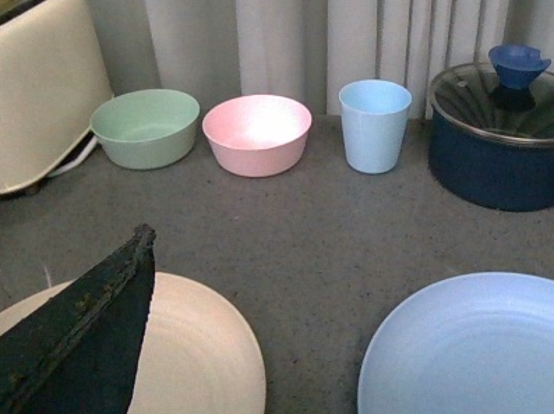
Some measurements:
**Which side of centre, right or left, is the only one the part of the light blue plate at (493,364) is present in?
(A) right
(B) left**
(A) right

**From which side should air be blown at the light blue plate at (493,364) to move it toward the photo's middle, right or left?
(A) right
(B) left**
(A) right

